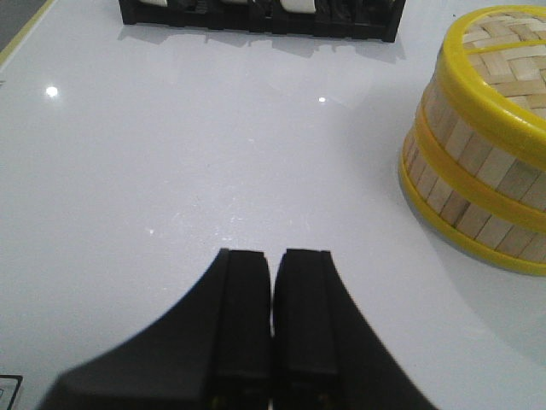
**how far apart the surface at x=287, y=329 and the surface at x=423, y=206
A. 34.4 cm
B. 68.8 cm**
A

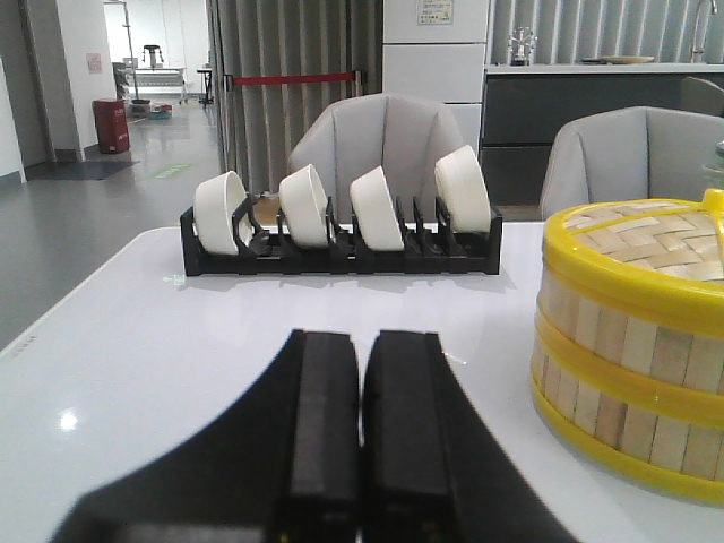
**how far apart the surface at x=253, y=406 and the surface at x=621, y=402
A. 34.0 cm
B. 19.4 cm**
A

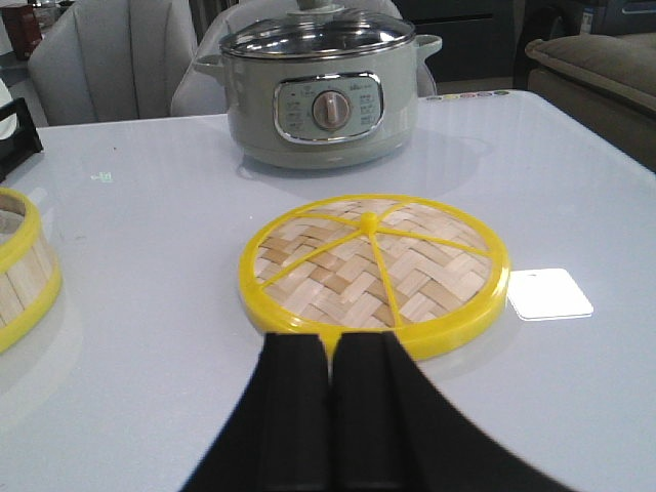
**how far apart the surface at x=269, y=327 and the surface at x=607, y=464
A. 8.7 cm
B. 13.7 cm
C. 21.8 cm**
C

